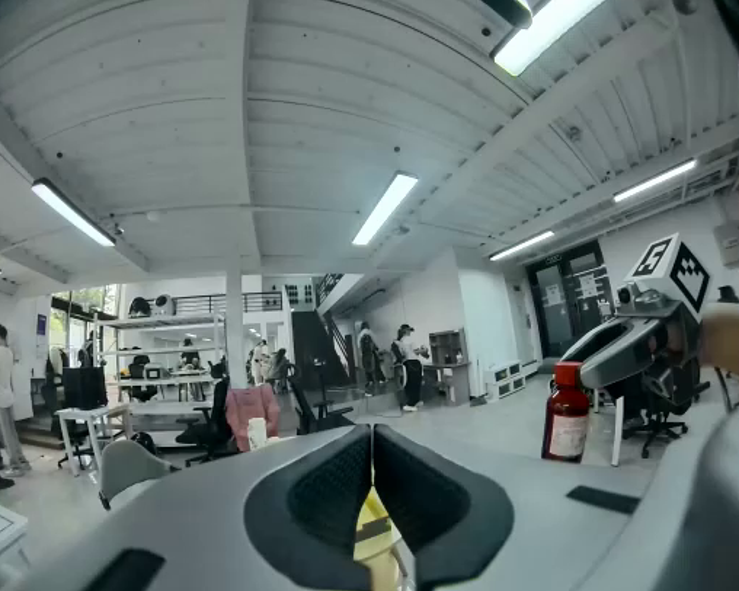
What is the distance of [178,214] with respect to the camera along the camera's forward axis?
2.021m

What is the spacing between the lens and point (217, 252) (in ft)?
10.055

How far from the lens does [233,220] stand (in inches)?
95.24

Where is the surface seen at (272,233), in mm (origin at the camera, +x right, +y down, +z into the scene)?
(-1332, -872, 2879)

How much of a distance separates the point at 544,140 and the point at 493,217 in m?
1.521

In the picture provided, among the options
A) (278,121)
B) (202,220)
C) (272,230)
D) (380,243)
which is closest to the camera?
(278,121)

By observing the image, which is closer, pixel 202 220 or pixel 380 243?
pixel 202 220

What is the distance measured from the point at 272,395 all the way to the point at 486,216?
398.9cm

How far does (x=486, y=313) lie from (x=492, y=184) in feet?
7.784

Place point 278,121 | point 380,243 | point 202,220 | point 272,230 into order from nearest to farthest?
point 278,121, point 202,220, point 272,230, point 380,243

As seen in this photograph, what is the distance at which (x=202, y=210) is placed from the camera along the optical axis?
204.5 cm

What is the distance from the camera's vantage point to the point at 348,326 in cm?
541.2

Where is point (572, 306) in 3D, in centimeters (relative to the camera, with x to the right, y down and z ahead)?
(451.5, 15.0, 388.3)

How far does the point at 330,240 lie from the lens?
11.032ft

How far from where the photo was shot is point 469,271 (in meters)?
3.896

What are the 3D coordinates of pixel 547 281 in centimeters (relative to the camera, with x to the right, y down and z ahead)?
(418.7, -40.1, 438.1)

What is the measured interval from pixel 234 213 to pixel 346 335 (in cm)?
377.2

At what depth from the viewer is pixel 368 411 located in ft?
12.124

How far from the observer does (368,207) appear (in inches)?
104.40

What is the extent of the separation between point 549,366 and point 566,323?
105.4 centimetres

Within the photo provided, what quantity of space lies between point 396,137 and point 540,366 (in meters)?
5.502

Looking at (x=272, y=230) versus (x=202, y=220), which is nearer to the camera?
(x=202, y=220)

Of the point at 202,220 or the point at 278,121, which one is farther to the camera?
the point at 202,220
